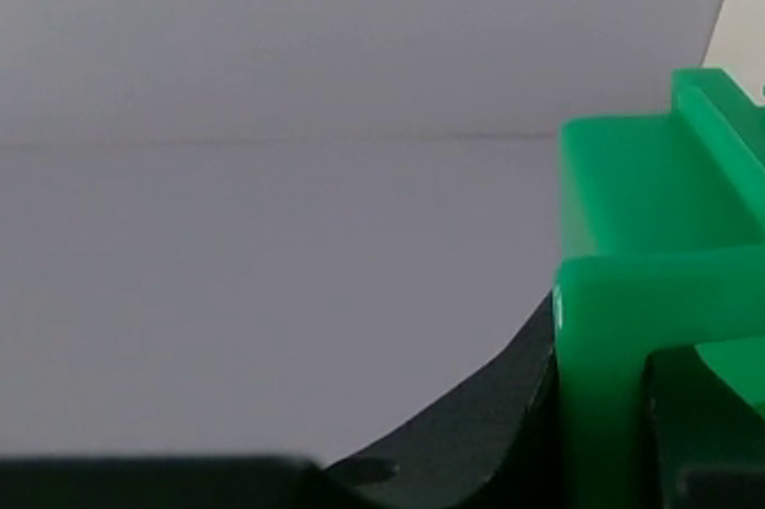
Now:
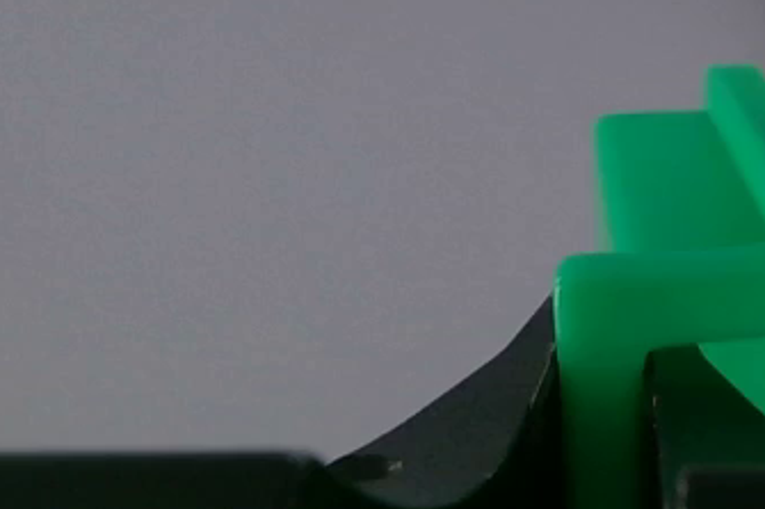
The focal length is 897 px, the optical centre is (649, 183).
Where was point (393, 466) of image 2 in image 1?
on the gripper
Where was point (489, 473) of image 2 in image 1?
on the gripper
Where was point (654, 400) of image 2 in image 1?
on the gripper
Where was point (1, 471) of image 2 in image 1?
on the gripper
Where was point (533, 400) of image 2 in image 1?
on the gripper
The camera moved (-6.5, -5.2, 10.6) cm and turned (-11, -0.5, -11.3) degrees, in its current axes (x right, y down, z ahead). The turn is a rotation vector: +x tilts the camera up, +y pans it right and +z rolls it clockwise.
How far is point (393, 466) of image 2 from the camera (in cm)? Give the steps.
In image 1: it moves with the camera, so can't triangulate
Depth by eye ≈ 7.1 cm
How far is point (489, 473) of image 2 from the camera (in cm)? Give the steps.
In image 1: it moves with the camera, so can't triangulate
Depth by eye ≈ 7.0 cm
